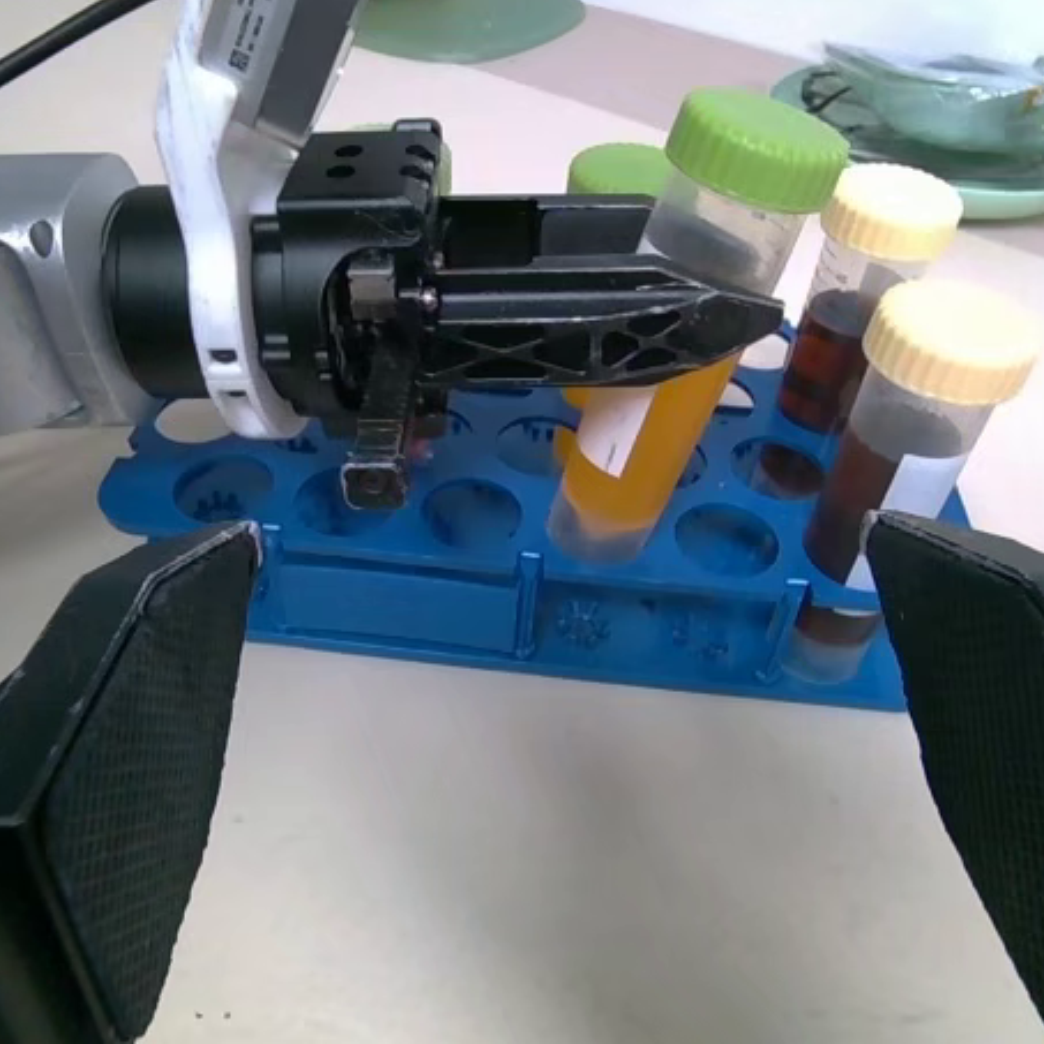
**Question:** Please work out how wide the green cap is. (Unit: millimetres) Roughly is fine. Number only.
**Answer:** 33

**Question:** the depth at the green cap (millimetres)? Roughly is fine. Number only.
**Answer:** 169

